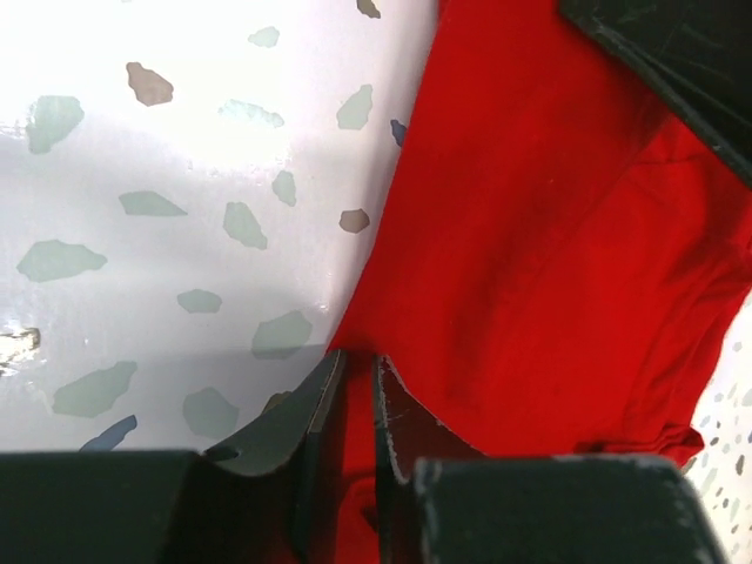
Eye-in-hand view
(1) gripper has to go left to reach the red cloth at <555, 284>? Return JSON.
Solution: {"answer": false}
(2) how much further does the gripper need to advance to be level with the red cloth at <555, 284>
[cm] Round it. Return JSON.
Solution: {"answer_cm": 4}
